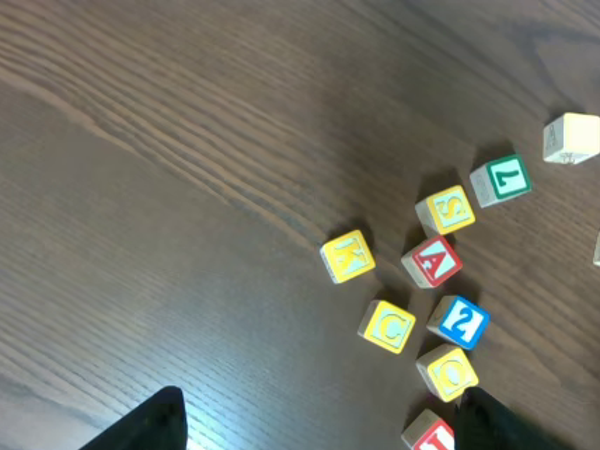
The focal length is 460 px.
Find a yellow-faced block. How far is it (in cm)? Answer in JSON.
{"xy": [346, 257], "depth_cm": 32.9}
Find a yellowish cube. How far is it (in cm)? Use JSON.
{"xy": [446, 215], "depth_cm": 33.7}
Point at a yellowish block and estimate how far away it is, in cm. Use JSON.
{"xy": [443, 365], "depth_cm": 32.7}
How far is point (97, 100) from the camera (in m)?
0.356
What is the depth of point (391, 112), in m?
0.374
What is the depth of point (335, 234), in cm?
36.0
